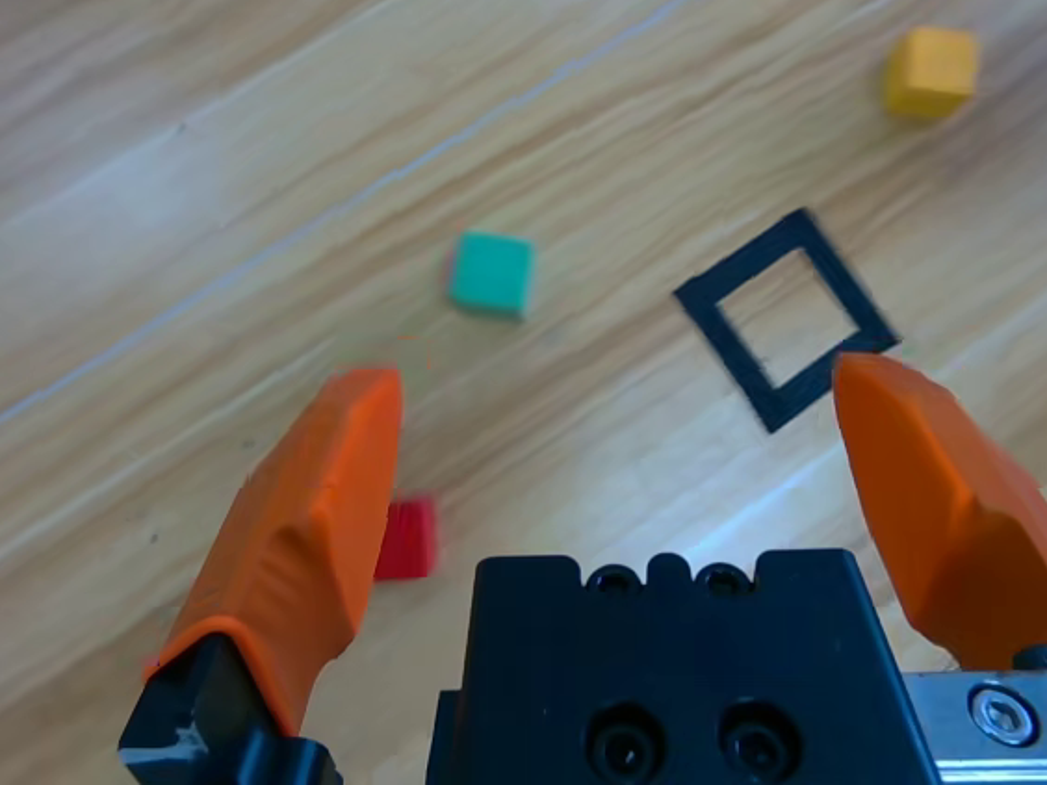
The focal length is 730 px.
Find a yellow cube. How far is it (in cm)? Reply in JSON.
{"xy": [929, 75], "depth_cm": 42.5}
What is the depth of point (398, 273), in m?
0.439
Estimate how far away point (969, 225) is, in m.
0.455
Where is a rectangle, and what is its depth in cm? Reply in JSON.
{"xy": [728, 359], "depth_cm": 43.7}
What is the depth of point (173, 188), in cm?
44.1
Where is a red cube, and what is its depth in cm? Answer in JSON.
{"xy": [403, 540], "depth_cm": 38.4}
